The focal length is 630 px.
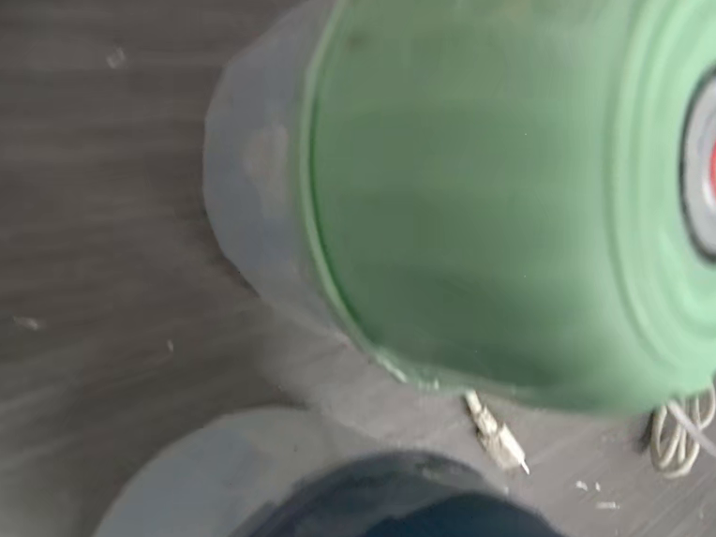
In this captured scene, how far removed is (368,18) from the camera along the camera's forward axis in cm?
9.9

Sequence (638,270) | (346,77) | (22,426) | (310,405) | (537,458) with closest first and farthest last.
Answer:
(638,270)
(346,77)
(22,426)
(310,405)
(537,458)

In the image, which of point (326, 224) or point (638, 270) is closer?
point (638, 270)

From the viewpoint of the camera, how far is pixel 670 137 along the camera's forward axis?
0.078m

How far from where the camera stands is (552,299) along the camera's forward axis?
8.1cm

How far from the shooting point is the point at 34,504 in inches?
5.73

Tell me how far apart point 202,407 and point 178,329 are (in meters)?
0.020

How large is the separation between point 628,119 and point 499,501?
0.066 metres

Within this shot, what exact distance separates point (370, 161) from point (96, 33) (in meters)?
0.083

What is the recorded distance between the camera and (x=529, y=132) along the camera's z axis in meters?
0.076

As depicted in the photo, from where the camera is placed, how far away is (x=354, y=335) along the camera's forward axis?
116 millimetres

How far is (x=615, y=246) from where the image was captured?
0.249 ft

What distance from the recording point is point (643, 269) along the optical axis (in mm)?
78

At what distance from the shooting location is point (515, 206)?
0.079 m

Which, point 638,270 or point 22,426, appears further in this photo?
point 22,426

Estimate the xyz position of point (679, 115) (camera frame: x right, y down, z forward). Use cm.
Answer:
(4.3, -1.9, 7.9)

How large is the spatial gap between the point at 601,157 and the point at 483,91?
0.017 m

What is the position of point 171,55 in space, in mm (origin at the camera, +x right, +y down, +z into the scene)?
(-43, -47, 153)

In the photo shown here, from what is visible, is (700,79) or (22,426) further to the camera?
(22,426)

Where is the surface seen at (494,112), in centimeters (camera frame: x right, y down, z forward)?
(1.8, -1.9, 7.9)

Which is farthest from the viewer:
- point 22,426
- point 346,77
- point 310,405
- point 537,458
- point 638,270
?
point 537,458

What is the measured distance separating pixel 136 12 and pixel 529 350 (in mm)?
115

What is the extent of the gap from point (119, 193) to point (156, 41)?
34mm
